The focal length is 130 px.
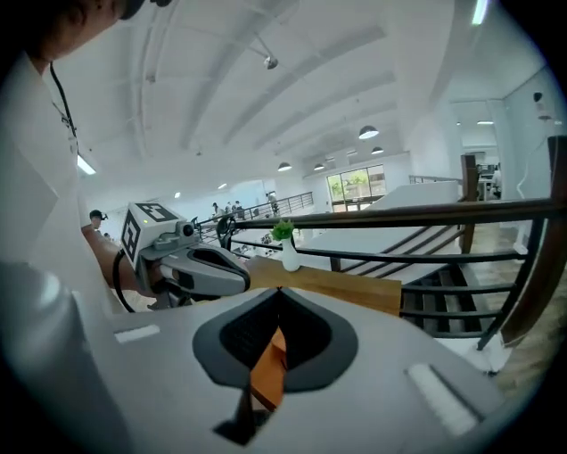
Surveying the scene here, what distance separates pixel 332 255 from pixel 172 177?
5459 millimetres

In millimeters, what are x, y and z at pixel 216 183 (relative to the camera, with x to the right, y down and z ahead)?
(-2607, -1688, 4753)

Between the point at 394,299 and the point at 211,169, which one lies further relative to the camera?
the point at 211,169

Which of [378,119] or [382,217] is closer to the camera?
[382,217]

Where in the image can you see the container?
(268, 368)

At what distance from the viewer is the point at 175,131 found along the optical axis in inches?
103.36

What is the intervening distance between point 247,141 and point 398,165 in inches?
259.38

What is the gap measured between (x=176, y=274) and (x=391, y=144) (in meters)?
7.247

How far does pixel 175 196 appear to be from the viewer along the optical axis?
404.8 centimetres

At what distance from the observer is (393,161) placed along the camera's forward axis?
4.814 m

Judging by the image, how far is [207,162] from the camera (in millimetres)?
4313

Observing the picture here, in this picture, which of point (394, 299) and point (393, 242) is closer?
point (394, 299)

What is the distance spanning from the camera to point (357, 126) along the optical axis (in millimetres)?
3970

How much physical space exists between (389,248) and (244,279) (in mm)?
2256

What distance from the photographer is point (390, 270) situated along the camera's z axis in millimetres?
1698

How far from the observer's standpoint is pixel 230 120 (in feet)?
10.339

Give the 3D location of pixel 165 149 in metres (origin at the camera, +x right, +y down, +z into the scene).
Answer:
(-3.815, -2.491, 3.113)

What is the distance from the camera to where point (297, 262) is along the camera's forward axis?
77.6 centimetres
